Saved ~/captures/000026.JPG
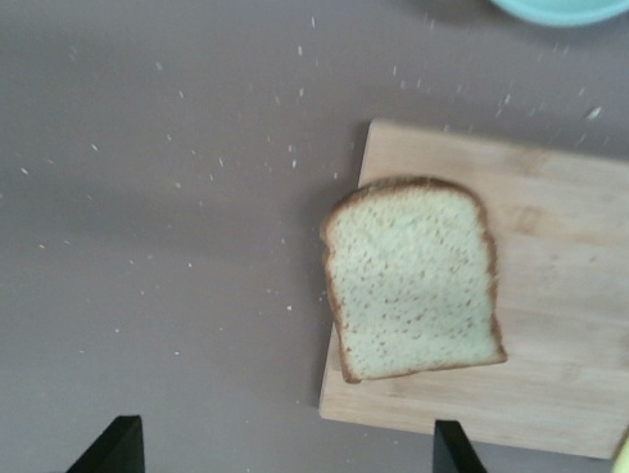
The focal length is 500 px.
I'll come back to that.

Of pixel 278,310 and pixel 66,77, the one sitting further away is pixel 278,310.
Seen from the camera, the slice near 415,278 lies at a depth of 31.3 centimetres.
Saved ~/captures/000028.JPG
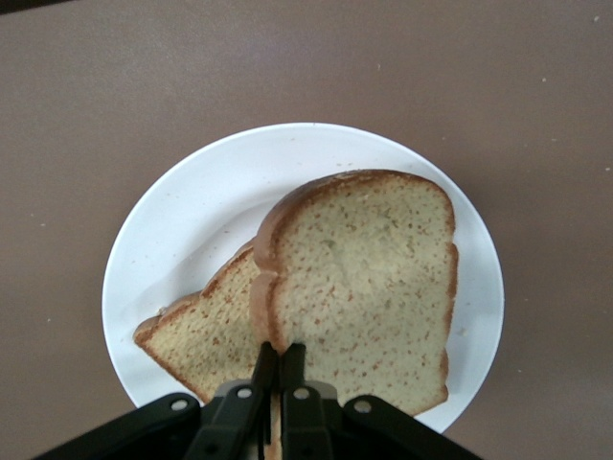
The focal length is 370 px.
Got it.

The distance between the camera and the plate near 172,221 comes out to 19.6 centimetres.
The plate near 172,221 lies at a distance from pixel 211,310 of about 5.3 centimetres.
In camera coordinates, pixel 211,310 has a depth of 20.7 centimetres.
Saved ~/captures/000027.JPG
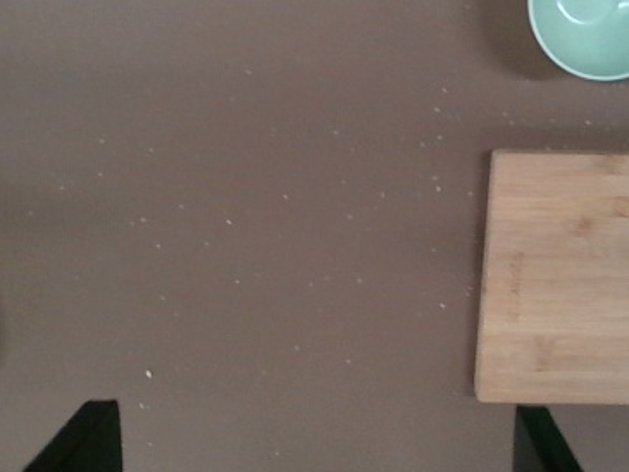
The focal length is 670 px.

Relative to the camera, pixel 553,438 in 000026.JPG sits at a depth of 38.5 centimetres.
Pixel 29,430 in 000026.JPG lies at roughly 44.8 centimetres from the camera.
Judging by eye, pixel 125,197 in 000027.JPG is 59.1 centimetres from the camera.
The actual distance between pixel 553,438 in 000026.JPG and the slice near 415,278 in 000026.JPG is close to 19.9 centimetres.
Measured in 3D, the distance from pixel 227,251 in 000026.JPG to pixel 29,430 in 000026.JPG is 27.4 centimetres.
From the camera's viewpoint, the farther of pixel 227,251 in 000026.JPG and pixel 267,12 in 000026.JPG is pixel 227,251 in 000026.JPG.
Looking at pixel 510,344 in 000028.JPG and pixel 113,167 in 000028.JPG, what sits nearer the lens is pixel 113,167 in 000028.JPG.
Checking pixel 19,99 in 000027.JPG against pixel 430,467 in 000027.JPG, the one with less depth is pixel 19,99 in 000027.JPG.
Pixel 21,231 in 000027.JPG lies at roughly 61.1 centimetres from the camera.
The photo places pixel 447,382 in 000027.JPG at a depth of 63.0 centimetres.
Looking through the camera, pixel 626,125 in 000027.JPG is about 52.8 centimetres away.
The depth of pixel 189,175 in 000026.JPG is 33.1 centimetres.
